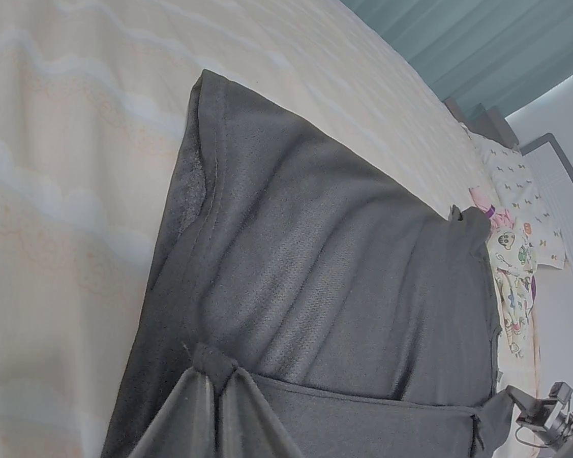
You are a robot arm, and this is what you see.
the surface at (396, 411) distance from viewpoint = 180mm
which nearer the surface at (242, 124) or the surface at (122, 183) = the surface at (122, 183)
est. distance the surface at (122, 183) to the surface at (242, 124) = 76mm
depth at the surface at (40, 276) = 69mm
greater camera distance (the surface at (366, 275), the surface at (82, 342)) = the surface at (366, 275)
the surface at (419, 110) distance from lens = 636mm
